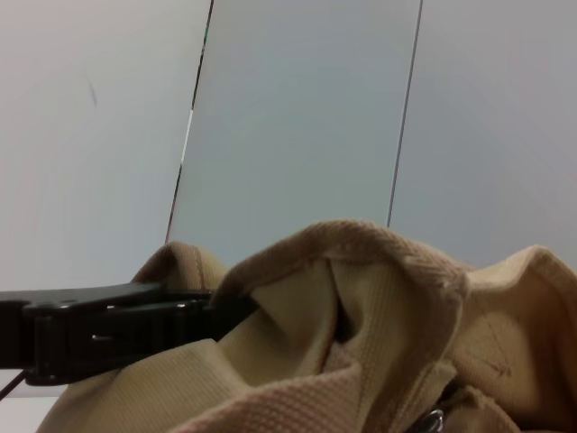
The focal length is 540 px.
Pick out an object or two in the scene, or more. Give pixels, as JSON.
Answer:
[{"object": "bag", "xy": [361, 308]}]

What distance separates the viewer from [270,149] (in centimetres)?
75.3

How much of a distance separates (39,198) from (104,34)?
0.245m

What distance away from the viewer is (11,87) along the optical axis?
68.0cm

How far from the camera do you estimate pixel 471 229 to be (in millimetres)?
552

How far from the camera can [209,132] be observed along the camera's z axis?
846mm

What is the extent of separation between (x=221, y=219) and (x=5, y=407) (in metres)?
0.361

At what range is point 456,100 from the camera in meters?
0.593

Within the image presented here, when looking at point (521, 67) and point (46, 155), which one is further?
point (46, 155)

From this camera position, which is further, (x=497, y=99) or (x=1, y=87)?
(x=1, y=87)

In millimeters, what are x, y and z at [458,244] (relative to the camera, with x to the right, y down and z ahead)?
(167, 28, 558)

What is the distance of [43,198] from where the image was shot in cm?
72.3

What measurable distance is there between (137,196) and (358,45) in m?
0.392

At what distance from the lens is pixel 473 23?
1.964 ft

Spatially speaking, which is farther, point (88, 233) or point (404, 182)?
point (88, 233)

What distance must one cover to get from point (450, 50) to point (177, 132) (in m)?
0.447

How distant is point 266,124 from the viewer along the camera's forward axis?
769 millimetres

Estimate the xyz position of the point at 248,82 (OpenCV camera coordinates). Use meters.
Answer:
(-0.069, -0.201, 0.811)
